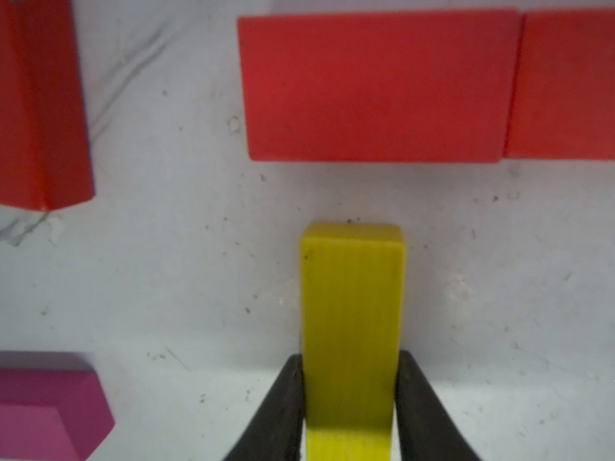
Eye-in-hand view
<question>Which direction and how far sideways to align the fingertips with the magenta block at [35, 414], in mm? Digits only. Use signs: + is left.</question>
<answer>+115</answer>
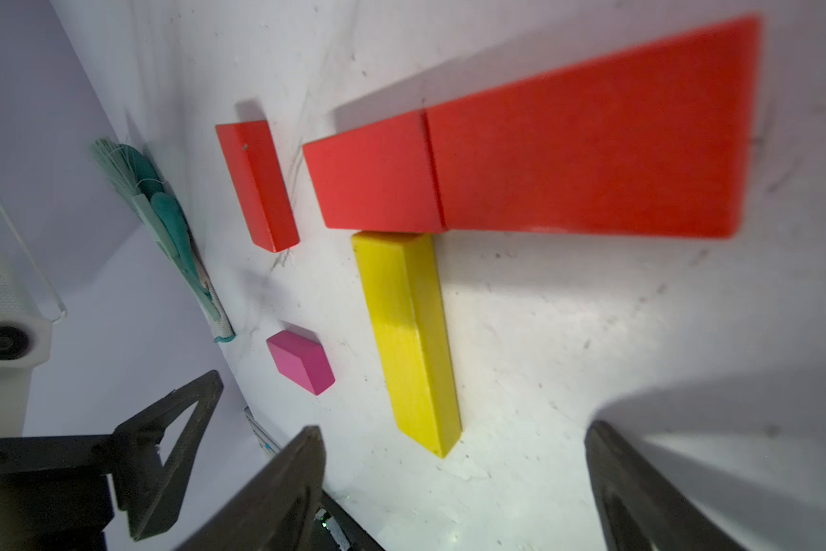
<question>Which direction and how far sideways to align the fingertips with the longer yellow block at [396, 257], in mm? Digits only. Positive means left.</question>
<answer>+19</answer>
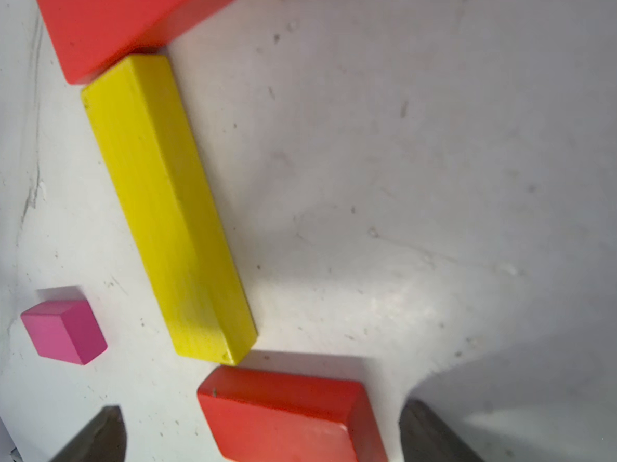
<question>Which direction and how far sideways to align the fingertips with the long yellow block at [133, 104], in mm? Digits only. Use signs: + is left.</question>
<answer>+35</answer>
